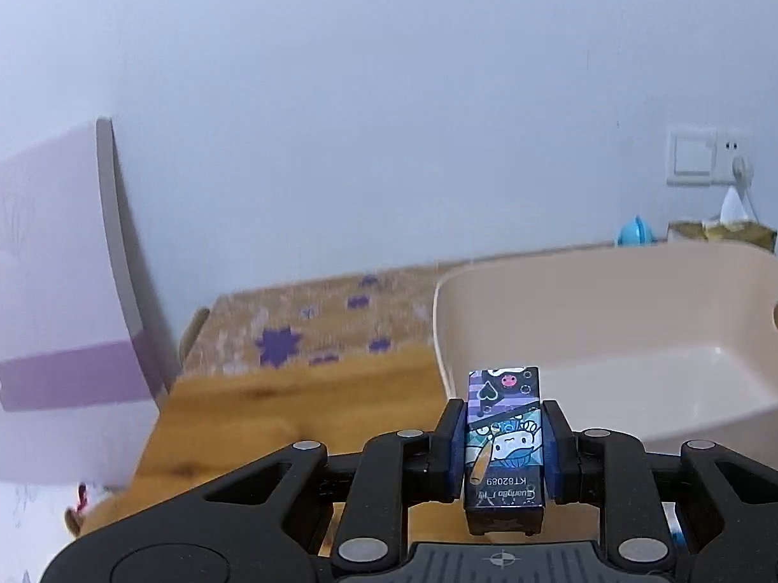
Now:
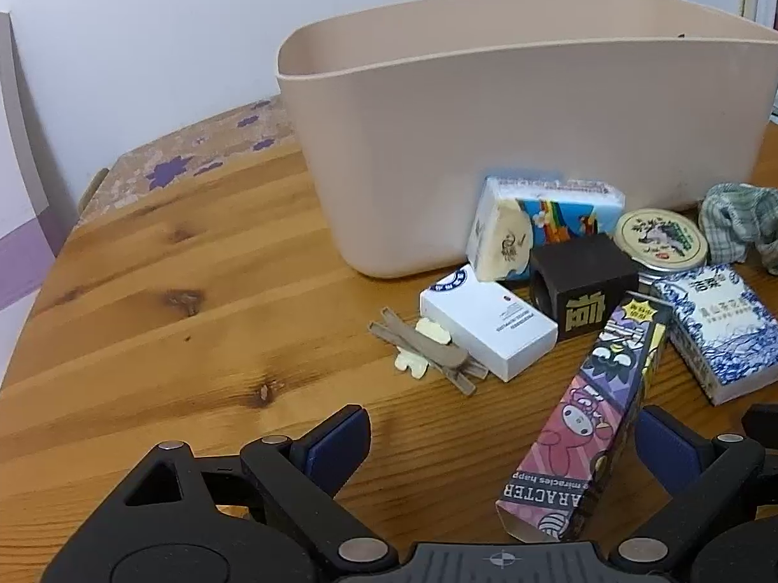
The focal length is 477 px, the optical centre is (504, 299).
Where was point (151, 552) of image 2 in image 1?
on the gripper
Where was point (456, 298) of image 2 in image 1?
out of view
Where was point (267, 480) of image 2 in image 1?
on the gripper
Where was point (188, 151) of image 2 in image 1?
[298, 323]
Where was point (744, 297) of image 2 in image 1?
out of view
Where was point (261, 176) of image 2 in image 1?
[383, 392]
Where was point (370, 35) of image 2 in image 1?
[502, 286]
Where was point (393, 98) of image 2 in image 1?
hidden
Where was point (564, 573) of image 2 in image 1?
on the gripper
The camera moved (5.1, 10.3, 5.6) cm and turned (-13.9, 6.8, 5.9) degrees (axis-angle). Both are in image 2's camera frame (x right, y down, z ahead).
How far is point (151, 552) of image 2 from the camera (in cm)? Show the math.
In image 1: it moves with the camera, so can't triangulate
Depth ≈ 4.9 cm
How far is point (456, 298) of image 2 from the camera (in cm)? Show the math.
In image 1: out of view, so can't triangulate
Depth ≈ 22.0 cm
